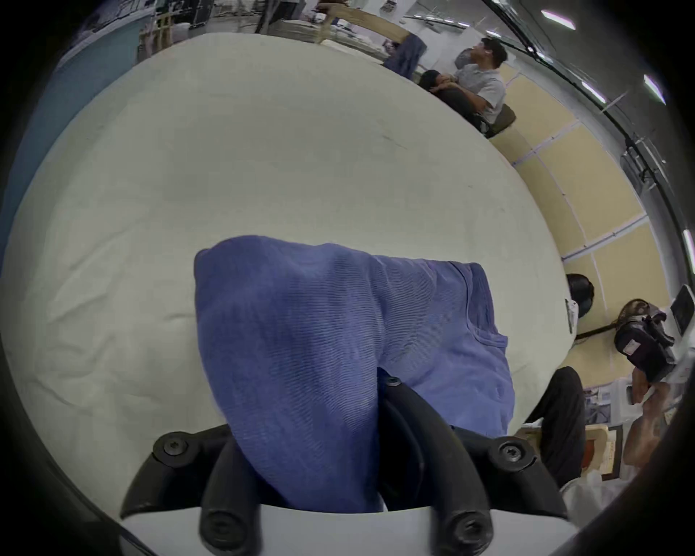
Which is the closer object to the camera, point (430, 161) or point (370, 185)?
point (370, 185)

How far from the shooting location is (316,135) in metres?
0.194

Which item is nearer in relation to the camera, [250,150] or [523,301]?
[250,150]

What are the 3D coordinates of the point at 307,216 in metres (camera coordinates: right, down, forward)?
(-0.032, -0.049, 0.156)

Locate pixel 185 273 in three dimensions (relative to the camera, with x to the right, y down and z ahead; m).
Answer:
(-0.104, -0.004, 0.106)

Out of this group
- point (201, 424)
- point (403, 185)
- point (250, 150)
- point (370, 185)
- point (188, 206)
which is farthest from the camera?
point (403, 185)

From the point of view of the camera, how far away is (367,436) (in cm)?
6.6

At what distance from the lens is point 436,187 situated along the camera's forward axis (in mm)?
261

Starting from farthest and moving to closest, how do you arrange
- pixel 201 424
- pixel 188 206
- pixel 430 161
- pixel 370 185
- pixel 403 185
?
1. pixel 430 161
2. pixel 403 185
3. pixel 370 185
4. pixel 188 206
5. pixel 201 424

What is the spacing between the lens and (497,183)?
472mm

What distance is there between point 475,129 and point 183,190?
4.186ft

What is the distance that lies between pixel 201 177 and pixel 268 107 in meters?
0.138

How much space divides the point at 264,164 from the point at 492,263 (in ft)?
1.071

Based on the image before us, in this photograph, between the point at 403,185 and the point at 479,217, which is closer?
the point at 403,185

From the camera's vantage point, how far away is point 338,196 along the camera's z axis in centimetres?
17.7

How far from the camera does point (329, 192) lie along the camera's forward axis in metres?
0.173

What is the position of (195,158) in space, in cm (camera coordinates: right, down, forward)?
(-13.2, -10.5, 12.7)

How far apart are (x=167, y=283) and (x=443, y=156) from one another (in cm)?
44.7

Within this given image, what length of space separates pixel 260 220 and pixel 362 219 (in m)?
0.087

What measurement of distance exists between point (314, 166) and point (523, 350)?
404 millimetres

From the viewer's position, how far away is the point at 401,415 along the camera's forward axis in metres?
0.061

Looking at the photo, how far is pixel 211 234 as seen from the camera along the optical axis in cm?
12.0

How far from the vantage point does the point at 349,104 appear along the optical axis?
0.253 m
